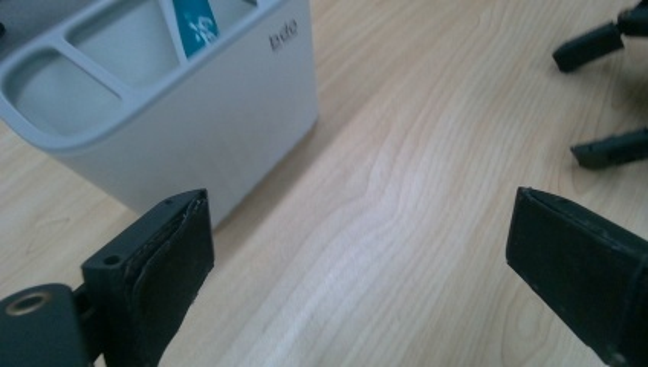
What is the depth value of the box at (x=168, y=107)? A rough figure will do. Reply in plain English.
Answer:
Around 5 in.
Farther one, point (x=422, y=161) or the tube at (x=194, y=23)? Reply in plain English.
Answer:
It's point (x=422, y=161).
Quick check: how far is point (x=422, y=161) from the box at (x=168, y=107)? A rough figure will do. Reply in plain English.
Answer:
It's about 7 in.
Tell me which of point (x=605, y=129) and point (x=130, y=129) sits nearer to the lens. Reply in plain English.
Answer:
It's point (x=130, y=129).
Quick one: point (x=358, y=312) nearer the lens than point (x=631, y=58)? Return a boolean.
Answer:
True
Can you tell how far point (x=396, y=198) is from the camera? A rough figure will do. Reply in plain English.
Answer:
Maybe 9 in.
